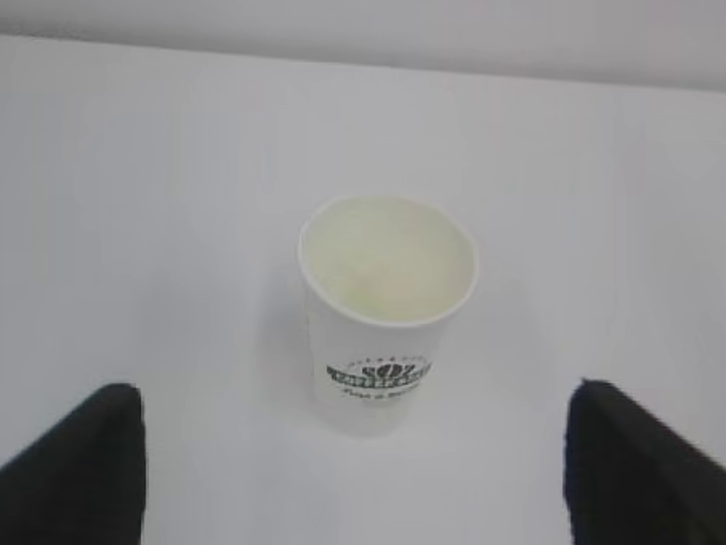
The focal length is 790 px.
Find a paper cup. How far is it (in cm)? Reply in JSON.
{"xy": [390, 266], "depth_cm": 44.3}
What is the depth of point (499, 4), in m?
0.70
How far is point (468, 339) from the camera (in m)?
0.50
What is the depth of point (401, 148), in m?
0.64
